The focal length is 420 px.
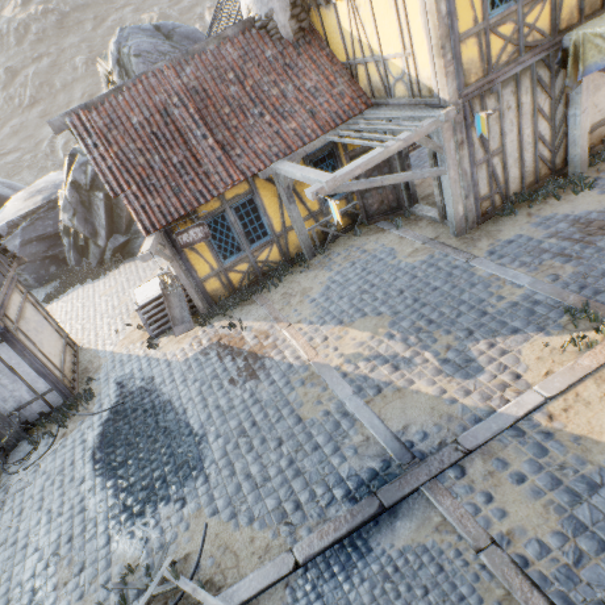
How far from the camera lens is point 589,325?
7333 mm

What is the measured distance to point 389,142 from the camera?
8.90 meters

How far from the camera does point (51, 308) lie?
16811mm

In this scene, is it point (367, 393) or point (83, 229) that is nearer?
point (367, 393)

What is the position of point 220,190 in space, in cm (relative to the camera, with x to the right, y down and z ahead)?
(-206, -272, 1028)

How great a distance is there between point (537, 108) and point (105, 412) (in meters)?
12.1

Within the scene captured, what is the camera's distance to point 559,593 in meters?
4.65

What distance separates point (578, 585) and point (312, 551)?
299cm

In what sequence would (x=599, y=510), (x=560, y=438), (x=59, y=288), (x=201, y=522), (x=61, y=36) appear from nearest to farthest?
(x=599, y=510), (x=560, y=438), (x=201, y=522), (x=59, y=288), (x=61, y=36)

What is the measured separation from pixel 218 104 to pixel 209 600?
10650mm

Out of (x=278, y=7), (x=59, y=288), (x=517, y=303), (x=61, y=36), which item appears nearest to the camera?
(x=517, y=303)

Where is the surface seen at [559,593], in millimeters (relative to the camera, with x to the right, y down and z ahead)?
(2714, 3125, 4646)

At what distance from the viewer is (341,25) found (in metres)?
10.6

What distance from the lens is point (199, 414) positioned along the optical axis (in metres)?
8.66

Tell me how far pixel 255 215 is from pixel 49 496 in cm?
824

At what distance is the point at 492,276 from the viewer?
906 cm

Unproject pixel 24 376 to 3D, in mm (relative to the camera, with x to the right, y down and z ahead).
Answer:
(-7070, 1890, 9872)

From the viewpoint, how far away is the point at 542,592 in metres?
4.68

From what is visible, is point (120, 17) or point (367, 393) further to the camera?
point (120, 17)

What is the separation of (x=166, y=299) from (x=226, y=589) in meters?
8.20

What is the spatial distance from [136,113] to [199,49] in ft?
7.83

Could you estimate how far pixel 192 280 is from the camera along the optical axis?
1126 centimetres

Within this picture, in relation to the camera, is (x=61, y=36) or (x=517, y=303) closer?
(x=517, y=303)
